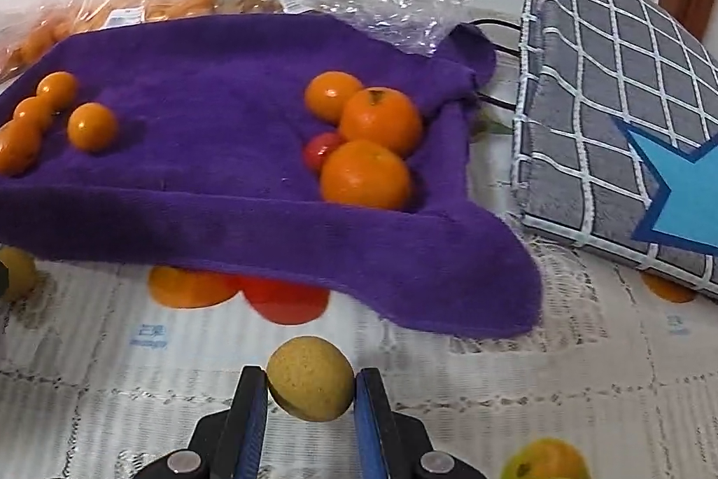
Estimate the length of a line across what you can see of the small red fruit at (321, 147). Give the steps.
Physical size ≈ 2.2 cm
Edges: (306, 166), (334, 132)
Size in pixels = √((334 - 306)² + (166 - 132)²) = 44 px
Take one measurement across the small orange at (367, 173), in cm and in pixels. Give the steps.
Physical size ≈ 3.9 cm
Edges: (322, 168), (411, 179)
Size in pixels = √((411 - 322)² + (179 - 168)²) = 90 px
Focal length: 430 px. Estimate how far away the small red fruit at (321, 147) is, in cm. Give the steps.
Depth = focal length · physical size / size in pixels = 430 · 2.2 / 44 = 21.5 cm
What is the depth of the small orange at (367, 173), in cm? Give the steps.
Depth = focal length · physical size / size in pixels = 430 · 3.9 / 90 = 18.6 cm
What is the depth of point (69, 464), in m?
0.136
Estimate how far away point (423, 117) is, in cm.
21.8
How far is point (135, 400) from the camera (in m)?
0.154
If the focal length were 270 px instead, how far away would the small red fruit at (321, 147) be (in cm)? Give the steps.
Depth = focal length · physical size / size in pixels = 270 · 2.2 / 44 = 13.5 cm
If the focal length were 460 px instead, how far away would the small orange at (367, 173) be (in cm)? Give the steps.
Depth = focal length · physical size / size in pixels = 460 · 3.9 / 90 = 19.9 cm
